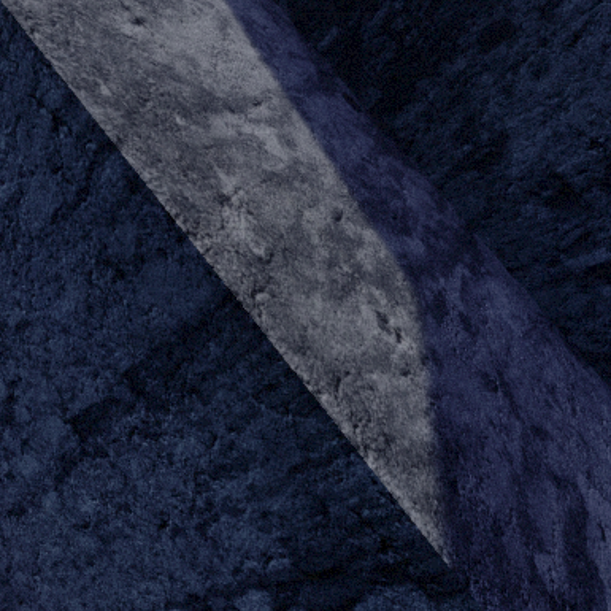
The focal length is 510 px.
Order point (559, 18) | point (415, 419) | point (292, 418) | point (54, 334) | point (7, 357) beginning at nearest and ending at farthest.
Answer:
point (292, 418) < point (415, 419) < point (54, 334) < point (7, 357) < point (559, 18)

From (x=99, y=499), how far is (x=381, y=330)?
60.0 inches

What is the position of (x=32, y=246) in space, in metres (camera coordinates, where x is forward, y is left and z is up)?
(1.97, 1.11, 0.24)

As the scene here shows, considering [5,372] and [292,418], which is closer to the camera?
[292,418]

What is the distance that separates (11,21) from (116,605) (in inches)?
107

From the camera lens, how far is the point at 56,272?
196 cm

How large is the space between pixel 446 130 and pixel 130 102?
7.71 feet

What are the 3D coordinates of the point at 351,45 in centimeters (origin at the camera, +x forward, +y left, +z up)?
(344, -33, 186)

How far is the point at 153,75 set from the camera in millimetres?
1947

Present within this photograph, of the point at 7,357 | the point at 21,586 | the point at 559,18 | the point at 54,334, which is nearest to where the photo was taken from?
the point at 54,334

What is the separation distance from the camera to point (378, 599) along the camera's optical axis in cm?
183

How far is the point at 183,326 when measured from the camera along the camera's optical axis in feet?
5.76

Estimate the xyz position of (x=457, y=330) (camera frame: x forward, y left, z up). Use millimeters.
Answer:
(2555, -733, -104)

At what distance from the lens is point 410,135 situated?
353cm

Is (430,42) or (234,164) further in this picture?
(430,42)

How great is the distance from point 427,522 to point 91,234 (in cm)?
148

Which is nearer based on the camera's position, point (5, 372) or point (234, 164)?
point (234, 164)

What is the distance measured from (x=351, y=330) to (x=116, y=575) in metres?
1.76

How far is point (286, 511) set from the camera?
1.87 metres

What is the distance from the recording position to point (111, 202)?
5.54ft

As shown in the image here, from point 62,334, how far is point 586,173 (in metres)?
3.10

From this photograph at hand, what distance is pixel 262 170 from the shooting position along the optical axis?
213 centimetres

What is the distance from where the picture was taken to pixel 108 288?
73.1 inches
